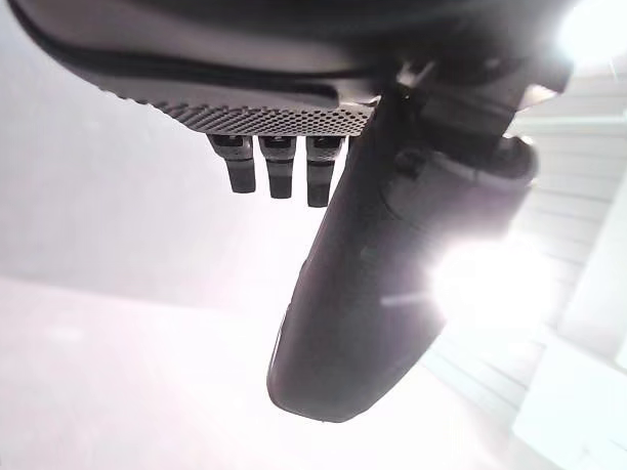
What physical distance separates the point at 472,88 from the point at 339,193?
2.9 centimetres

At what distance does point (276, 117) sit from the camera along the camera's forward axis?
0.251 ft

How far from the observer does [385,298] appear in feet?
0.207

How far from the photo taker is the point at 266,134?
10.4 cm

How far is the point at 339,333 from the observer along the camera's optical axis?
0.068 m

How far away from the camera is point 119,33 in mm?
40

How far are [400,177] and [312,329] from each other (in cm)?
3.9

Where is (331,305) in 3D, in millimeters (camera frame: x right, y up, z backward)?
(4, -16, -67)

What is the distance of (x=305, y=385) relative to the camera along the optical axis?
0.075m

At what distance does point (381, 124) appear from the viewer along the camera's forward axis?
5.7cm

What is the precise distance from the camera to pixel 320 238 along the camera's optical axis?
0.070m

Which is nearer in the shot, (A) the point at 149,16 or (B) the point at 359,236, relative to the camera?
(A) the point at 149,16

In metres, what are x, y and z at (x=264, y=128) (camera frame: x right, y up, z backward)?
(-0.014, 0.030, -0.090)

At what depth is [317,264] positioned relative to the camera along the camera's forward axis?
68 millimetres

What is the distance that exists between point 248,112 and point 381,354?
0.061 m

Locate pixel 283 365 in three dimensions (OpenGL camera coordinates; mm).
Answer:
(-8, -35, -81)

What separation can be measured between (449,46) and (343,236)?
0.035 meters

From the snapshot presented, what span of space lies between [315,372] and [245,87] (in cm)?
6.2

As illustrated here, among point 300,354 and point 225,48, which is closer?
point 225,48

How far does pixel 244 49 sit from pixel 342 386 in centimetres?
6.9
